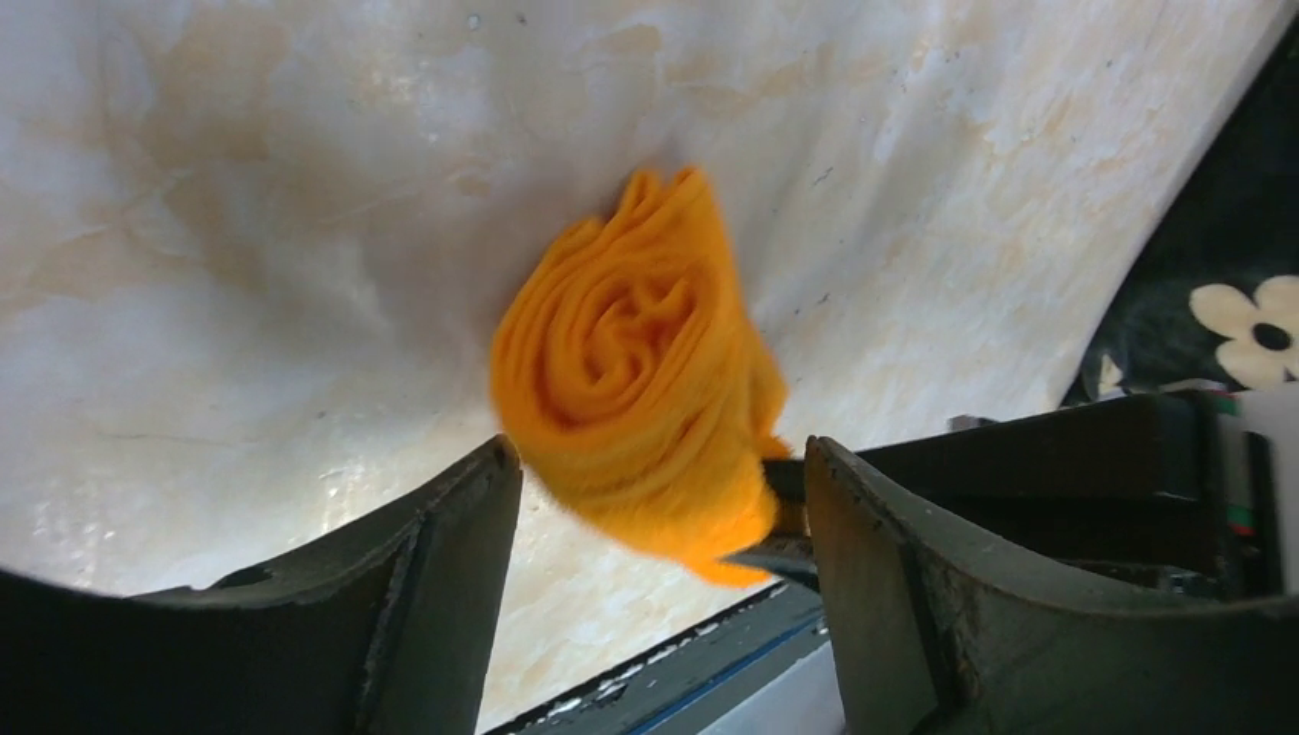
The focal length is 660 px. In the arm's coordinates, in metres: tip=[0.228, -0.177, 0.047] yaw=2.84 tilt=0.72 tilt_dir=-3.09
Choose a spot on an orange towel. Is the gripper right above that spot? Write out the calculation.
Orange towel: at (638, 386)
Going straight down, the gripper lands at: (563, 369)
Gap right in the picture ≈ -0.002 m
Gap up in the picture ≈ 0.018 m (measured in the arm's xy plane; from this camera angle, the point appears below the landing spot)
Picture right, in the arm's axes = (cos(yaw), sin(yaw)) = (cos(2.84), sin(2.84)) = (-0.955, 0.297)
Picture up, in the arm's axes = (-sin(yaw), cos(yaw)) = (-0.297, -0.955)
Move = gap right * picture right + gap up * picture up = -0.002 * (-0.955, 0.297) + 0.018 * (-0.297, -0.955) = (-0.003, -0.018) m
New position = tip + move = (0.228, -0.177) + (-0.003, -0.018) = (0.225, -0.195) m
Distance to move = sqrt((-0.003)^2 + (-0.018)^2) = 0.018 m
Lined up (within 0.02 m)? 0.018 < 0.02, so yes
